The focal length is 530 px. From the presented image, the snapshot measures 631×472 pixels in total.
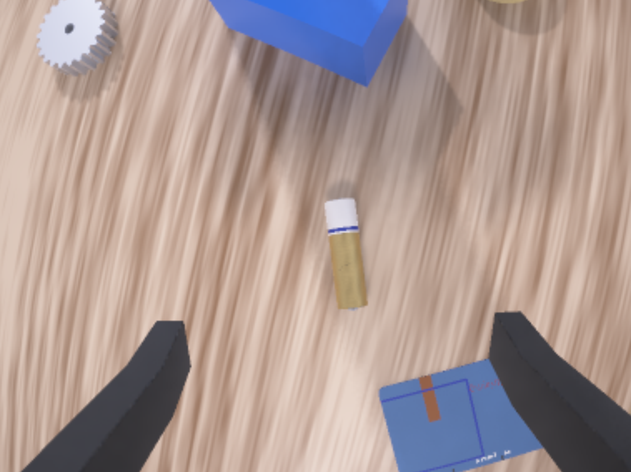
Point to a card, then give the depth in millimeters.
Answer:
(452,422), 240 millimeters

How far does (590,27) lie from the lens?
0.240 m

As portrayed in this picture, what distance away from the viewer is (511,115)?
244 mm

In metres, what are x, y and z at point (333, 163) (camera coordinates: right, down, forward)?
(0.009, -0.035, 0.255)

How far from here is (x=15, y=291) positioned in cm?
27.5

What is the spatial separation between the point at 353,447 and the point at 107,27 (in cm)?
25.8

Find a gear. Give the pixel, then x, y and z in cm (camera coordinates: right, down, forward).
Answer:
(77, 34), at (-13.2, -11.2, 25.9)

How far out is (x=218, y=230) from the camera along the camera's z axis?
0.260 meters

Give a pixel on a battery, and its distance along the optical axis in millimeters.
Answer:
(345, 253), 237 millimeters

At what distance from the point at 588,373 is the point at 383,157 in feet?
0.489

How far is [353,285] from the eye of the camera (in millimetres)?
237

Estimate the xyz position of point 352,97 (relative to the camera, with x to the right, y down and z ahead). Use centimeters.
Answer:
(1.8, -6.9, 25.5)

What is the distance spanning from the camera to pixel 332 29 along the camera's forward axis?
205 millimetres

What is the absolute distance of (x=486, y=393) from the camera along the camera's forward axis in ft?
0.784

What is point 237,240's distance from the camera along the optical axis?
0.259 m
